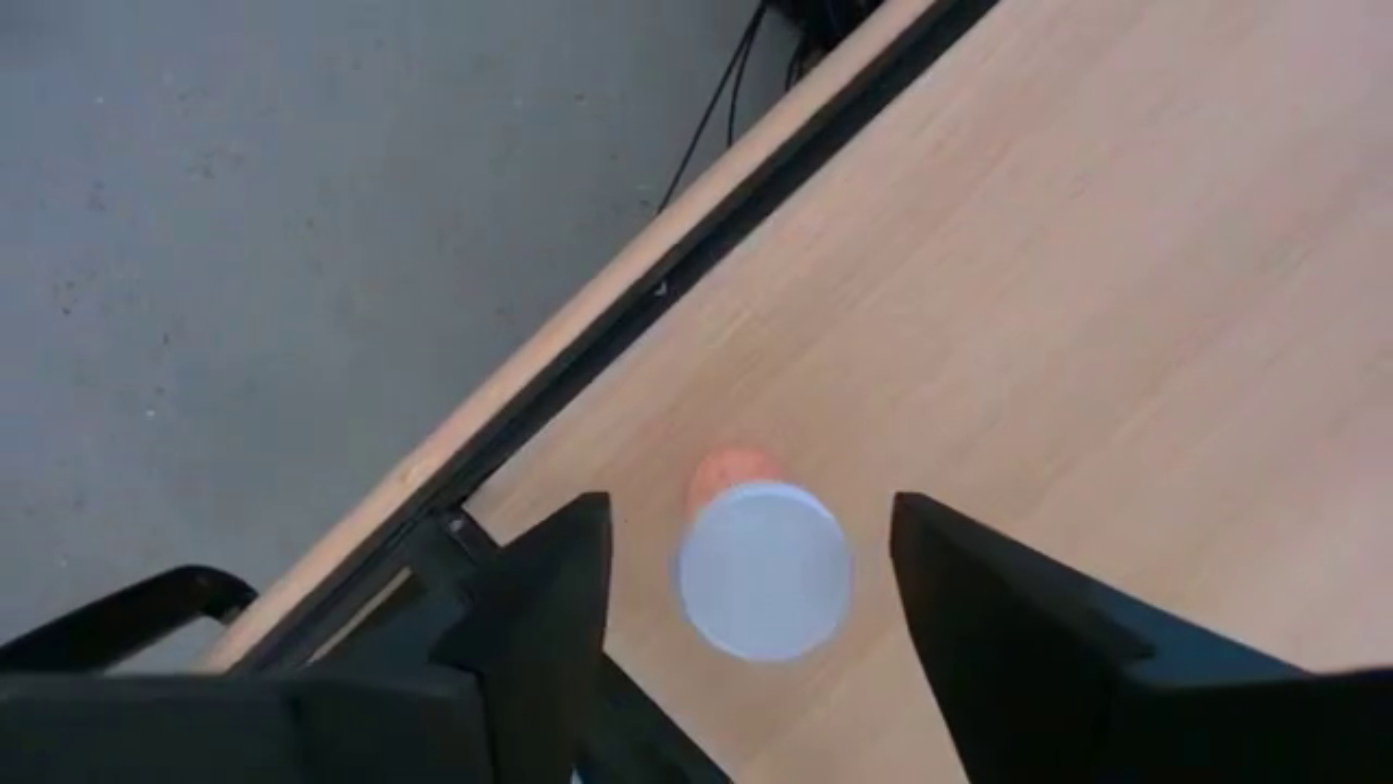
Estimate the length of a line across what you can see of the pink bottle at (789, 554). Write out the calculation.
Actual size ≈ 2.5 cm
Endpoints: (680, 554), (852, 554)
Size in pixels = 852 − 680 = 172 px
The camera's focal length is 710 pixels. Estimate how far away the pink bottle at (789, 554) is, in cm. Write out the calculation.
Depth = focal length × actual size ÷ size in pixels = 710 × 2.5 ÷ 172 = 10.3 cm
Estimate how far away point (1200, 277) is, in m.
0.160
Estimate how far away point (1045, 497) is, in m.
0.164
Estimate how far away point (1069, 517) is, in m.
0.164
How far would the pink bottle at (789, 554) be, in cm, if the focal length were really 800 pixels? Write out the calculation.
Depth = focal length × actual size ÷ size in pixels = 800 × 2.5 ÷ 172 = 11.6 cm
